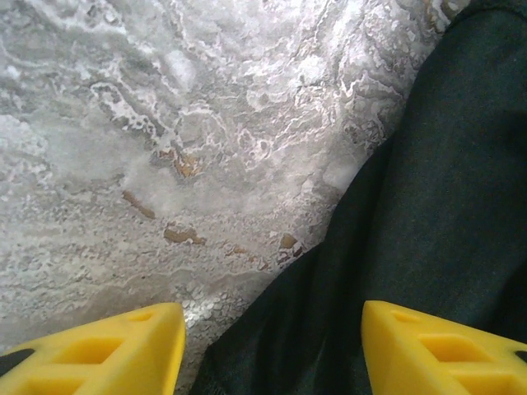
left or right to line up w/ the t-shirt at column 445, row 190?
Confirmed: right.
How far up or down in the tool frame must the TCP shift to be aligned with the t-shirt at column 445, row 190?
The gripper should go 3.0 cm up.
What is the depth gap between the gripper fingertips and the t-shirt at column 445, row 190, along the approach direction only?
Approx. 2.4 cm.
